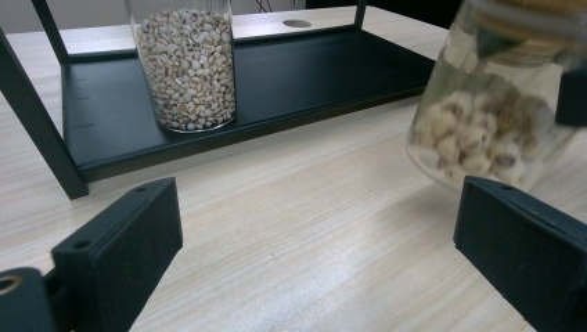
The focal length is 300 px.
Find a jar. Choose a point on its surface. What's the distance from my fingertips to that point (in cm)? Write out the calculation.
Where the fingertips would meet: pixel (319, 186), depth ≈ 11.4 cm
Jar: pixel (182, 31), depth ≈ 19.0 cm
Forward = object depth - fingertip depth = 19.0 - 11.4 = 7.6 cm
Right of the fingertips ≈ -8.0 cm
Down from the fingertips ≈ -9.3 cm
Distance = sqrt(forward^2 + right^2 + down^2) = sqrt(7.6^2 + (-8.0)^2 + (-9.3)^2) = 14.4 cm
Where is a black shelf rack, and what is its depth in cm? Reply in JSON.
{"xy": [314, 75], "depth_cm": 34.7}
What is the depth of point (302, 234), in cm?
17.9
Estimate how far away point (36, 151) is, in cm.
22.2
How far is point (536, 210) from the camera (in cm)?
6.9
